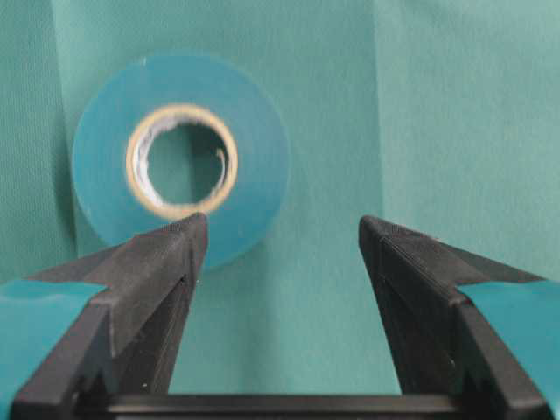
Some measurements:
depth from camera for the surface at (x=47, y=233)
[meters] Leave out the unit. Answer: 0.196
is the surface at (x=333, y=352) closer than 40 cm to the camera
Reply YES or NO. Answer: YES
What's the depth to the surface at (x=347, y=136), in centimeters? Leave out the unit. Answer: 19.8
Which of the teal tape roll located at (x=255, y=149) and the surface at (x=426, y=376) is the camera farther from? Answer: teal tape roll located at (x=255, y=149)
